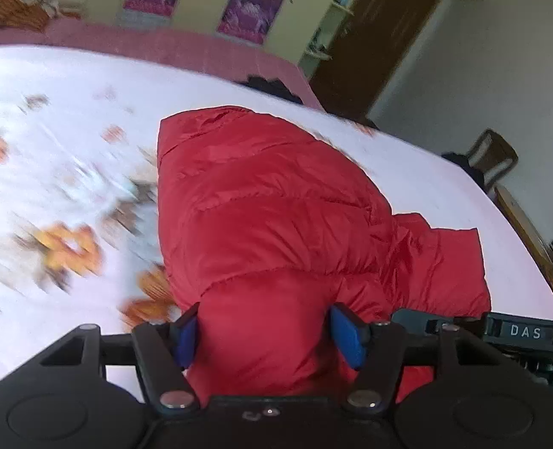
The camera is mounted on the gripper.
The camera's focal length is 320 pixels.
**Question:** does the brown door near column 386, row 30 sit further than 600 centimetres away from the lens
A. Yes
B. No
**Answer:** B

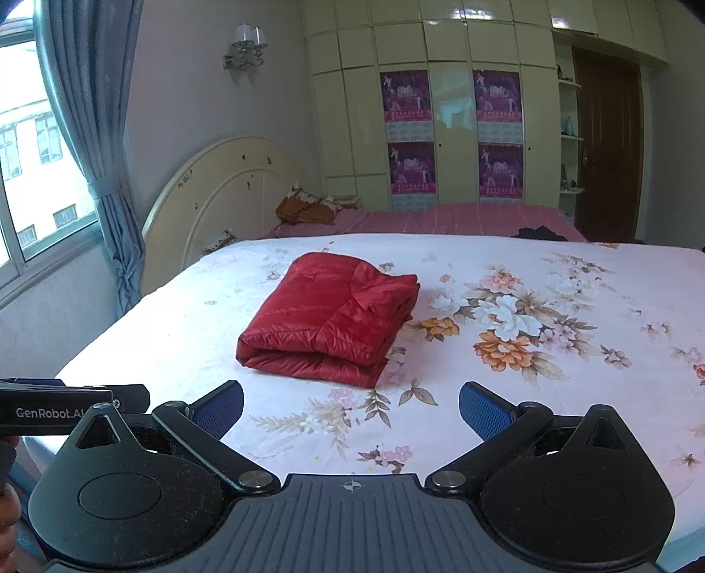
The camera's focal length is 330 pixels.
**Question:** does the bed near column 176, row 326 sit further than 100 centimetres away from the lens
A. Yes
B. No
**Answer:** B

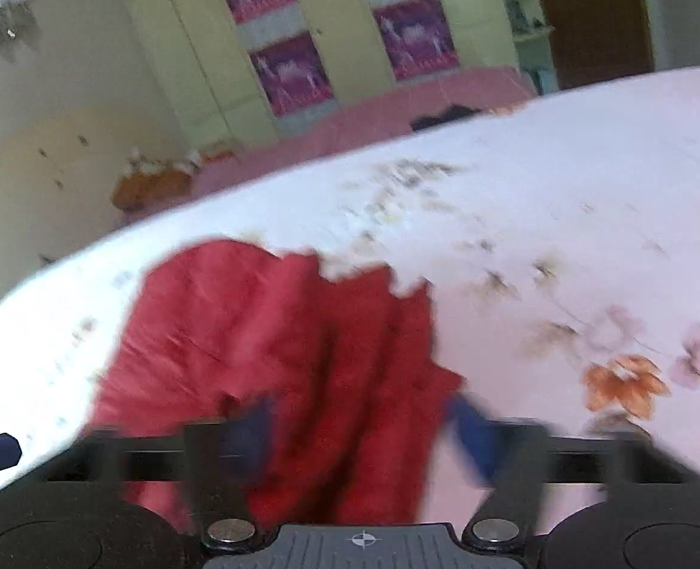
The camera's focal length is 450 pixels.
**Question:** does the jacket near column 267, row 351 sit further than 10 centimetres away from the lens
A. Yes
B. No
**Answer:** A

